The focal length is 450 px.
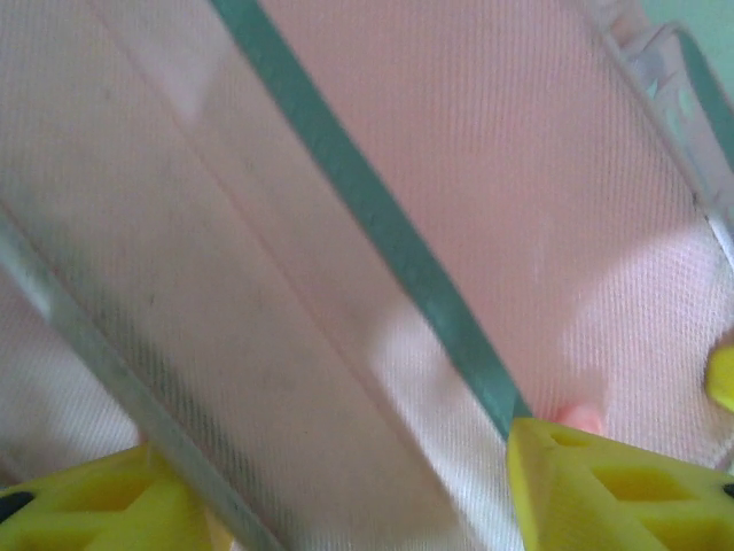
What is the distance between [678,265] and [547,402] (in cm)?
6.0

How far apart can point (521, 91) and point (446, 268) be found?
5.4cm

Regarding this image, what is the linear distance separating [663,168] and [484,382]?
0.286ft

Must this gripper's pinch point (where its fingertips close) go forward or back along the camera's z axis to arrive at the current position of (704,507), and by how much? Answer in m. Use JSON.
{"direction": "back", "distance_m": 0.035}

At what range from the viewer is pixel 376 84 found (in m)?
0.111

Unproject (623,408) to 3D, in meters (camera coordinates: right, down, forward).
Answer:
(0.072, 0.038, 0.127)

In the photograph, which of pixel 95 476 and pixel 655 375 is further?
pixel 655 375

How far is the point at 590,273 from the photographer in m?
0.129

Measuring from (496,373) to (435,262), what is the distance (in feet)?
0.109

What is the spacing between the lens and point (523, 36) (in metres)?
0.123

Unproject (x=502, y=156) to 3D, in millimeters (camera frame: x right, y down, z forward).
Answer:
(37, -32, 122)

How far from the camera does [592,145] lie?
131 millimetres

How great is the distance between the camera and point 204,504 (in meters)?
0.074

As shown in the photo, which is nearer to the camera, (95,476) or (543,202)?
(95,476)

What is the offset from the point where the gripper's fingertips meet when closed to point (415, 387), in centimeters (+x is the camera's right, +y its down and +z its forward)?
(1.0, -0.8, 1.3)

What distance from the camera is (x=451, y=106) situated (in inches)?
4.60

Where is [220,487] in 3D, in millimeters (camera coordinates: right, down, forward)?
(-27, 39, 81)

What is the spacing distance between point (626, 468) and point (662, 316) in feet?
0.261

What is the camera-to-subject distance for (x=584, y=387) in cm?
12.5

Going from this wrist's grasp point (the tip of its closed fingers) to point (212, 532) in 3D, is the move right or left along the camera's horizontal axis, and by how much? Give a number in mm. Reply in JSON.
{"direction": "left", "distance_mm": 29}

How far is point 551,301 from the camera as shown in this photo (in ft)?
0.410

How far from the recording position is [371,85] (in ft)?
0.363

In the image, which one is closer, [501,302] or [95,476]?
[95,476]

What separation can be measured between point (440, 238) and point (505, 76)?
0.159 ft

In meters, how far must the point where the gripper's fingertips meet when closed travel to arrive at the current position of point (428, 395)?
0.020
